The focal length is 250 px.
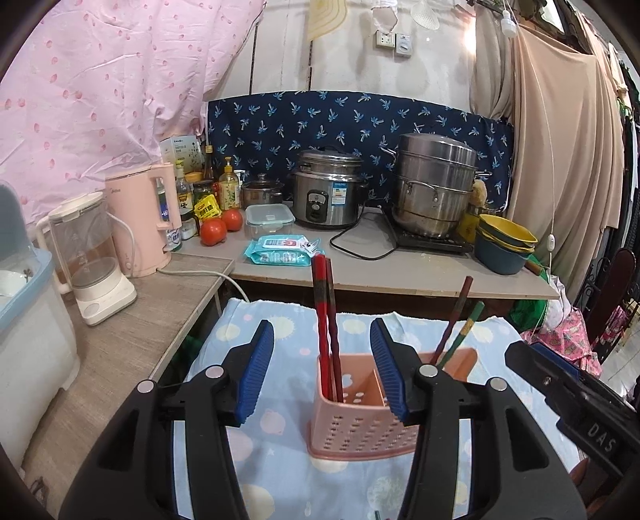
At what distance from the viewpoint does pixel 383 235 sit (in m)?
0.844

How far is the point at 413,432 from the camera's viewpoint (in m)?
0.207

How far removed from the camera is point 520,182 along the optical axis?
31.58 inches

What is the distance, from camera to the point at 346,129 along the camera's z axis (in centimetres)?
92.0

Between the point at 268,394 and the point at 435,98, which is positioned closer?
the point at 268,394

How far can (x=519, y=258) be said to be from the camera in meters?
0.595

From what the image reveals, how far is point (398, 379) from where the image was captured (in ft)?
0.243

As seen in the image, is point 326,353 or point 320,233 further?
point 320,233

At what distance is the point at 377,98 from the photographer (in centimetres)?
83.9

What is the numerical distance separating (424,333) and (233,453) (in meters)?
0.404

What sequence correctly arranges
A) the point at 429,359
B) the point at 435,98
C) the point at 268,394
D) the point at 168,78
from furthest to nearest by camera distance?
the point at 435,98, the point at 168,78, the point at 268,394, the point at 429,359

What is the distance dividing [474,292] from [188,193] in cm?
94.8

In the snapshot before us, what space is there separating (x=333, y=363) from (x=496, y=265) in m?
0.709

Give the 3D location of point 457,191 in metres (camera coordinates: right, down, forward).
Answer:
(0.417, -0.207, 0.651)

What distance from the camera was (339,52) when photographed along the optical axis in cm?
83.7

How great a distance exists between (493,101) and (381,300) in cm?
109.5

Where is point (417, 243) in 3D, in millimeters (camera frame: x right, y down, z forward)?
(304, -52, 732)
